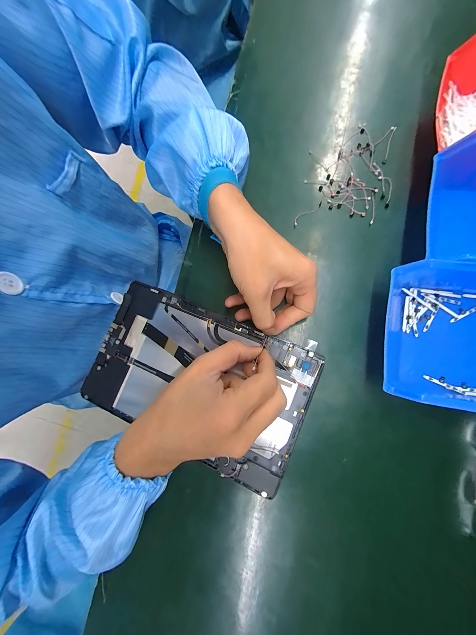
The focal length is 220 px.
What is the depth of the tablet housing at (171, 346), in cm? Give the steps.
Opposite edges: (100, 350), (302, 424)
Real size ≈ 23.8 cm
Apparent size = √((302 − 100)² + (424 − 350)²) = 215 px
Depth = focal length × real size ÷ apparent size = 220 × 23.8 ÷ 215 = 24.4 cm
